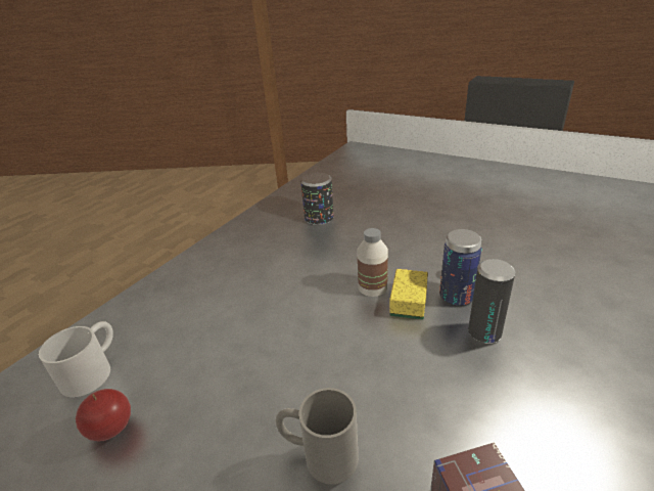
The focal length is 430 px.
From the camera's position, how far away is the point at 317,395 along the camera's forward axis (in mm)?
520

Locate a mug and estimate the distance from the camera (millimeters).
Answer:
(81, 366), 632 millimeters

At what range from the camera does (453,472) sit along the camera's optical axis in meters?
0.458

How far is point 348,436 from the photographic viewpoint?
0.479 metres

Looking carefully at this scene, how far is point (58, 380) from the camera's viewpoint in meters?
0.632

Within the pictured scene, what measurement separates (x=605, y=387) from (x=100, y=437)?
2.281 ft

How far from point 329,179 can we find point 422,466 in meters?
0.650

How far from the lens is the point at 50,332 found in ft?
6.427

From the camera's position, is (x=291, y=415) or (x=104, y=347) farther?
(x=104, y=347)

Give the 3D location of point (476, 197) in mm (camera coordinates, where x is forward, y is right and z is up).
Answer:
(1110, 389, 124)

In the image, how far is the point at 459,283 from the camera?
73.7 centimetres

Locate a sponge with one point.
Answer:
[409,294]

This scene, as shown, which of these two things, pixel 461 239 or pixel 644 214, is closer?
pixel 461 239

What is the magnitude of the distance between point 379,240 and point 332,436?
379 millimetres

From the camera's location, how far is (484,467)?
1.509 feet

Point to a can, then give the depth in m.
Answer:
(491, 300), 0.638 m

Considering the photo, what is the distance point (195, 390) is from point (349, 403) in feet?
0.880

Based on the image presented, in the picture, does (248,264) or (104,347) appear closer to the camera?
(104,347)

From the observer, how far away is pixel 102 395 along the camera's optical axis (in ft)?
1.888

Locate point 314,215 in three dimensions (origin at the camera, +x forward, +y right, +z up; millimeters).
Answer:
(1027, -31, 72)
